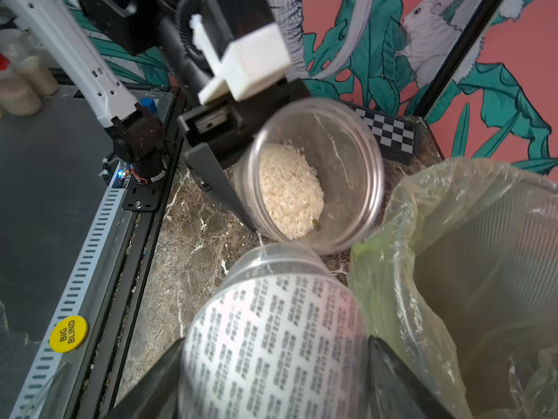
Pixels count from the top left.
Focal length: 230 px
Input: Measured side to side, is the tall jar at column 10, row 39 larger than 0.1m?
Output: No.
Input: If I'm looking through this camera, how far away is the bagged bin in m? Digits only.
Output: 0.310
Input: how far away is the tall jar at column 10, row 39 from the bagged bin at column 482, row 272
Measure in m. Digits only.
Output: 1.029
Input: the depth at the tall jar at column 10, row 39 in m? Digits only.
Output: 0.547
